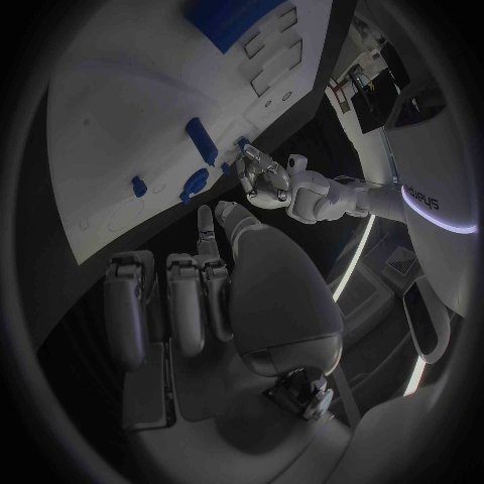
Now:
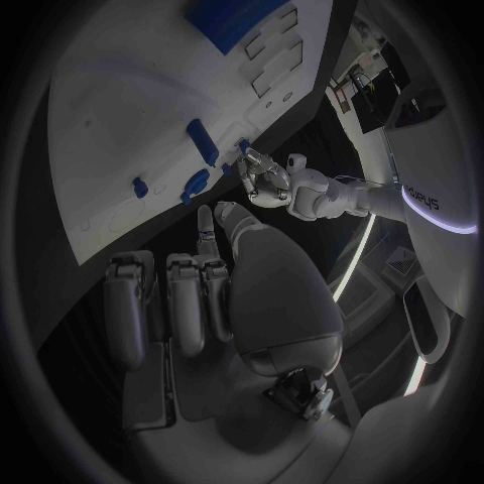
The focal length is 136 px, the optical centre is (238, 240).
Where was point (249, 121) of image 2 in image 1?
[248, 120]
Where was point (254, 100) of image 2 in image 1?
[253, 99]
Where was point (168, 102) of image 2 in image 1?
[167, 101]
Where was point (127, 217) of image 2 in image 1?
[126, 216]
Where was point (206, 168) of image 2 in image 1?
[205, 168]
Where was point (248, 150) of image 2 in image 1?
[247, 147]
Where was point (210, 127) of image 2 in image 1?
[209, 126]
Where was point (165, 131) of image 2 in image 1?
[164, 130]
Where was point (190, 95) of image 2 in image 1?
[188, 94]
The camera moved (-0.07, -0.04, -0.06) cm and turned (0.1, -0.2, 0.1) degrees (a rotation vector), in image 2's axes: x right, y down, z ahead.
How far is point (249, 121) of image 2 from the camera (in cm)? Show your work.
Same point in image 1: (248, 120)
Lens distortion: too large to triangulate
Estimated depth: about 21.0 cm
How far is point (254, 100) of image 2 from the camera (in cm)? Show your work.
Same point in image 1: (253, 99)
Lens distortion: too large to triangulate
Estimated depth: about 16.5 cm
